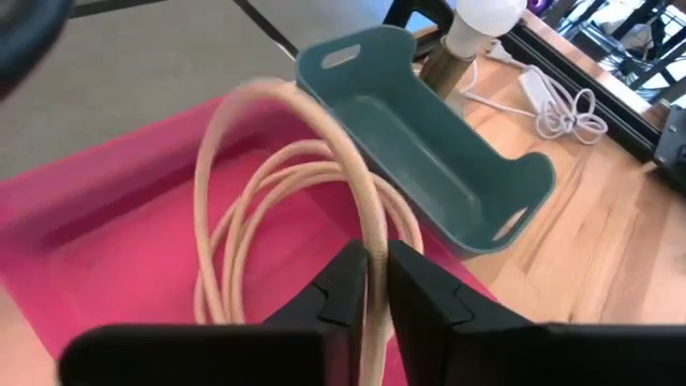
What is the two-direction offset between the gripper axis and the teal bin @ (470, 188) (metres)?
Right 0.11 metres and down 0.05 metres.
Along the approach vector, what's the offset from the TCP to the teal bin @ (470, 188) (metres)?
0.22 metres.
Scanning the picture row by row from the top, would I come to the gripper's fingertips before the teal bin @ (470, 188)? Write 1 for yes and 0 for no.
0.
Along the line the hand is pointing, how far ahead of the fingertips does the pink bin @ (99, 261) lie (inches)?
4 inches.
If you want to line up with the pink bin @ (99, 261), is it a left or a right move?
Left.
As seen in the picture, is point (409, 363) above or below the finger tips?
Below.
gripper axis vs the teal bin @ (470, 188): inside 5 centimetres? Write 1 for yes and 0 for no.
0
